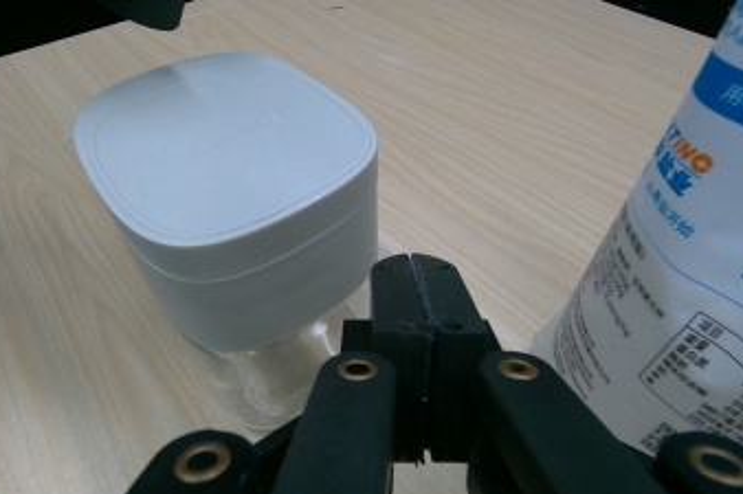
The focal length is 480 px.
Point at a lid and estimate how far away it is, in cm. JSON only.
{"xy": [218, 141], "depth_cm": 13.2}
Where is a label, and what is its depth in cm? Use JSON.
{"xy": [689, 343], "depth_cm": 9.9}
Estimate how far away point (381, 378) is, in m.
0.068
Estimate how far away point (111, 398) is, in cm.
20.4
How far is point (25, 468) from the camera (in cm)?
18.5
